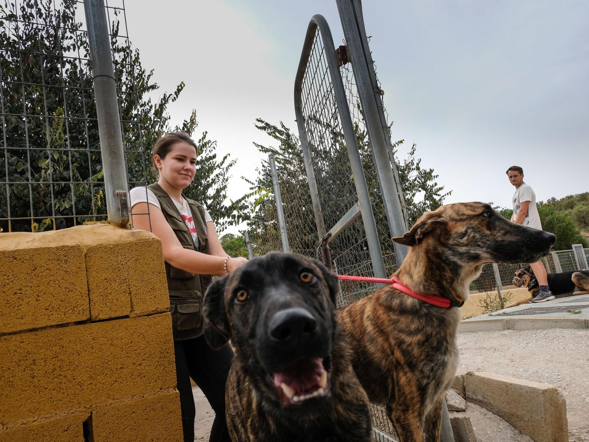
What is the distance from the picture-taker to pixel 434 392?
214 cm

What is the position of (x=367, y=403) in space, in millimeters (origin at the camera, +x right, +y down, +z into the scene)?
(343, 859, 1798)

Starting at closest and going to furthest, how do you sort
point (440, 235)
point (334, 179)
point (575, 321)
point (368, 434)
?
point (368, 434), point (440, 235), point (334, 179), point (575, 321)

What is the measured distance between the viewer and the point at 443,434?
255cm

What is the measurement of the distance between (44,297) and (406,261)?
217 centimetres

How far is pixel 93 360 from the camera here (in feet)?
7.03

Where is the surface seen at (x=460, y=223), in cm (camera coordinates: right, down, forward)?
(112, 2, 256)

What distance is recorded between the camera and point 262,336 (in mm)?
1472

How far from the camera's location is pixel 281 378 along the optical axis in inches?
58.7

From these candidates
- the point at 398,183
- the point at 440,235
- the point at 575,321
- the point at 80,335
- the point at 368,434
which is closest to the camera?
the point at 368,434

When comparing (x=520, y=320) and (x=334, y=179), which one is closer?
(x=334, y=179)

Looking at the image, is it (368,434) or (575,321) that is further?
(575,321)

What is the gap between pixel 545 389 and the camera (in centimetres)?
264

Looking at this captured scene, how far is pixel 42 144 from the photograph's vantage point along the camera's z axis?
2.90 m

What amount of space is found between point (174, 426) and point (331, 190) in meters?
2.80

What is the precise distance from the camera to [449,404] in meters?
3.13

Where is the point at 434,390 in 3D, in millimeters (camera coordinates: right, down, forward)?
(788, 955, 2140)

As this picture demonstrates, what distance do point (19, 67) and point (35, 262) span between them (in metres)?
1.56

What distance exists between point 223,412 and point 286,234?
12.1 feet

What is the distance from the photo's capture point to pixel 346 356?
1.88 meters

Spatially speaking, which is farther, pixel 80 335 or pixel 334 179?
pixel 334 179

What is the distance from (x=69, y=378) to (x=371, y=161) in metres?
2.93

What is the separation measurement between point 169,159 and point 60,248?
92 centimetres
